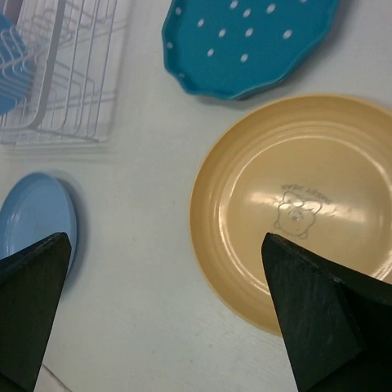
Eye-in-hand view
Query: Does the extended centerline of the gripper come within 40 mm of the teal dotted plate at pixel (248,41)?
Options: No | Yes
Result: No
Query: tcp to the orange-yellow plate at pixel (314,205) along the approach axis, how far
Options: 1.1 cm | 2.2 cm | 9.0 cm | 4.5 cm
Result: 9.0 cm
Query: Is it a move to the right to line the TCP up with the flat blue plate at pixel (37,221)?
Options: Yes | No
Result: No
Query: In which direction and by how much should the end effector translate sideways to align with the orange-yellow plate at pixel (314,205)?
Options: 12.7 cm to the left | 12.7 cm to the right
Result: 12.7 cm to the right
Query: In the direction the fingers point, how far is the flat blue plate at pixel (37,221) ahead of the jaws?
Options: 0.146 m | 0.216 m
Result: 0.216 m
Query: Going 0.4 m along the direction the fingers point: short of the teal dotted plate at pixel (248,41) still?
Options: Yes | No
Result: No
